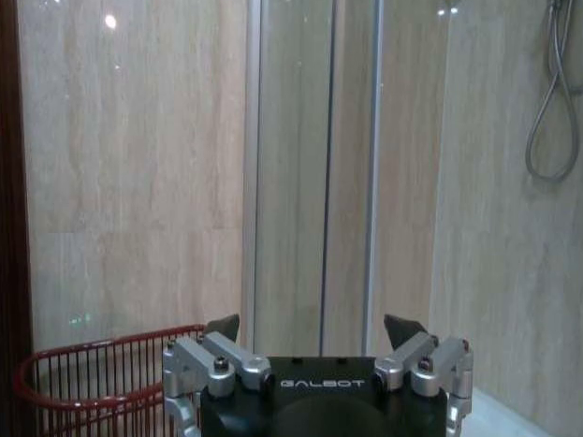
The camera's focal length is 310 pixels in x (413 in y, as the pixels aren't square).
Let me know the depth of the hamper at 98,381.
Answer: 0.791 m.
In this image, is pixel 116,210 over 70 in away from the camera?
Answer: No.
